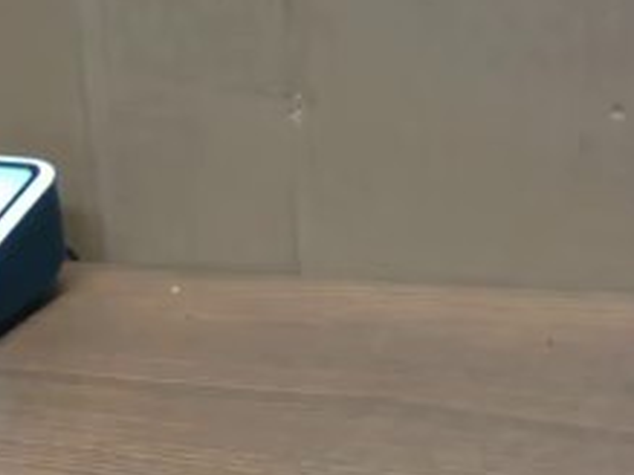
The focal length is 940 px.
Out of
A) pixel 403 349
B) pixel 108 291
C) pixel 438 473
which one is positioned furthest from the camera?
pixel 108 291

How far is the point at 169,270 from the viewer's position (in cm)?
66.7

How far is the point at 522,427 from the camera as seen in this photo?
1.547ft

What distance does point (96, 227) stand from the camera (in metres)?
0.683

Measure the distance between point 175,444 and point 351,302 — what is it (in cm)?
18.9

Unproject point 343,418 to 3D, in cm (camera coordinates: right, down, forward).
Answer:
(1.2, 9.3, 48.1)

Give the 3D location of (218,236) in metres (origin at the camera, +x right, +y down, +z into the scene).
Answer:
(-0.071, 0.000, 0.663)

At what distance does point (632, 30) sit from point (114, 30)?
319 mm

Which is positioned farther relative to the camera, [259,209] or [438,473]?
[259,209]

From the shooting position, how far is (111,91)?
0.644 meters

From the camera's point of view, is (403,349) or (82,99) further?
(82,99)

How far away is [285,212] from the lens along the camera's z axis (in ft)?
2.119

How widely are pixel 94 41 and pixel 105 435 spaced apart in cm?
29.2

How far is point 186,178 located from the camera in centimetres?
65.4

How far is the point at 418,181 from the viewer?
621mm

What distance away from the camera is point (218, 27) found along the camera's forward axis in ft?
2.008

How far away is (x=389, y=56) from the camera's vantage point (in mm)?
597

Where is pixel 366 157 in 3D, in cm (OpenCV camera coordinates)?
(2.9, -5.0, 62.2)

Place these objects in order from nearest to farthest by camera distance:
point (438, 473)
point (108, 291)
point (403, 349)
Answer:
point (438, 473), point (403, 349), point (108, 291)

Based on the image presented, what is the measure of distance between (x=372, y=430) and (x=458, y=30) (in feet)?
0.829

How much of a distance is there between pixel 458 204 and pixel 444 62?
3.56 inches

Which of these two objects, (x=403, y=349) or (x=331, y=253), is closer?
(x=403, y=349)

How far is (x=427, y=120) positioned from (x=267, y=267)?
15.1cm
